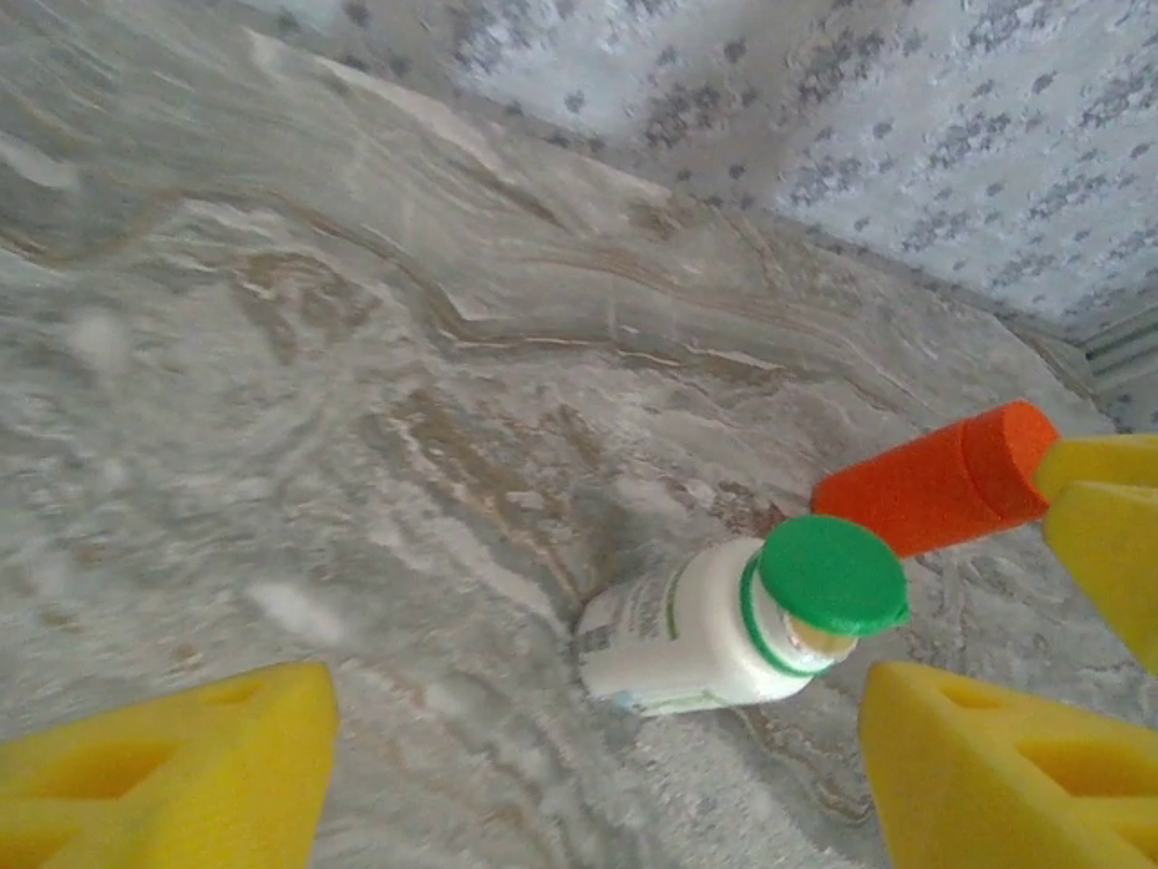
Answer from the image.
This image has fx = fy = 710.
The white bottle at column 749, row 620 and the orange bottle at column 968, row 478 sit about 15.7 cm from each other.
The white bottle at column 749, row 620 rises 12.6 cm from the work surface.
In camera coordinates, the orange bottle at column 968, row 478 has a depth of 30.3 cm.
